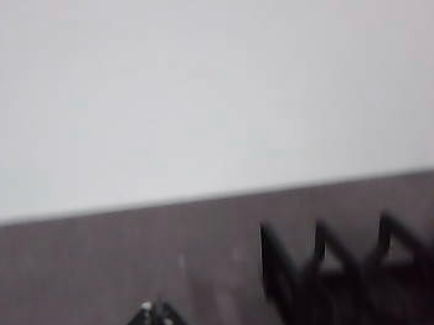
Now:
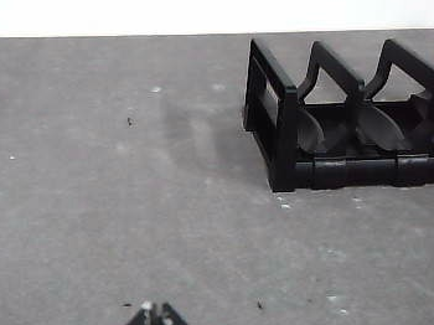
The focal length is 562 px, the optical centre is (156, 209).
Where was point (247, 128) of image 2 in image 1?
[267, 299]
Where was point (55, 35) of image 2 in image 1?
[86, 211]
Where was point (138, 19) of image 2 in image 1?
[159, 190]
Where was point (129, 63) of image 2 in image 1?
[155, 236]
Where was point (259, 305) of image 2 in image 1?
out of view
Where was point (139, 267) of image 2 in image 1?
out of view
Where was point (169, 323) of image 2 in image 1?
on the gripper
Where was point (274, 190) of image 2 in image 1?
out of view
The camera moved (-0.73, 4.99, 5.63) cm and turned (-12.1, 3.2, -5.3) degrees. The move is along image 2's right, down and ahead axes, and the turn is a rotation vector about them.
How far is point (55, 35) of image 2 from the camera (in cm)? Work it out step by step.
Same point in image 1: (86, 211)
Lens distortion: small
Without the rotation = (86, 211) rotated by (12.1, -3.2, 5.3) degrees = (58, 82)
Shift in y = 82 - 35 = 47 px
Pixels from centre = 82 - 209 = -127 px
Depth = (focal length * move down - pixels from centre * move ahead) / shift = (562 * 4.99 - (-127) * 5.63) / 47 = (2804.38 - (-715.01)) / 47 = 3519.39 / 47 = 74.9 cm
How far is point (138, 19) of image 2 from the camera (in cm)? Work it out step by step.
Same point in image 1: (159, 190)
Lens distortion: small
Without the rotation = (159, 190) rotated by (12.1, -3.2, 5.3) degrees = (135, 67)
Shift in y = 67 - 19 = 48 px
Pixels from centre = 67 - 209 = -142 px
Depth = (focal length * move down - pixels from centre * move ahead) / shift = (562 * 4.99 - (-142) * 5.63) / 48 = (2804.38 - (-799.46)) / 48 = 3603.84 / 48 = 75.1 cm
